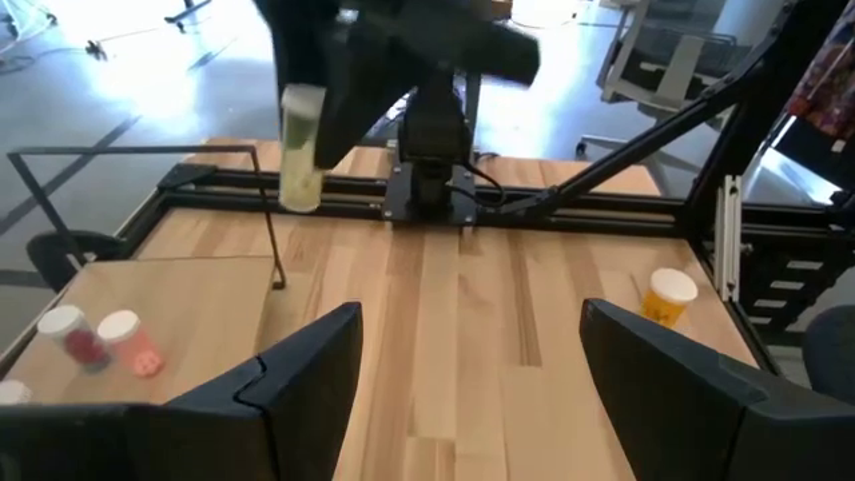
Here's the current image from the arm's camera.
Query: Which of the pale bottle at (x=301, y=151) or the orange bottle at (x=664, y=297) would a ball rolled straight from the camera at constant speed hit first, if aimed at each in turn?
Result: the pale bottle
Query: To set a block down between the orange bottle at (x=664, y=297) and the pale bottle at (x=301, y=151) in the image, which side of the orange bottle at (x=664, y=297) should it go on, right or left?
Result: left
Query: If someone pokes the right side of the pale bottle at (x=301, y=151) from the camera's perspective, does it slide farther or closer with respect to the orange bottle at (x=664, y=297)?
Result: farther
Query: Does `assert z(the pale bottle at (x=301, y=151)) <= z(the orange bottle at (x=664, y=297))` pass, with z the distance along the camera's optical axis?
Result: yes
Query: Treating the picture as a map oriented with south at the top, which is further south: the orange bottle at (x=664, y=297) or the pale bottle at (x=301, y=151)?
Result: the pale bottle
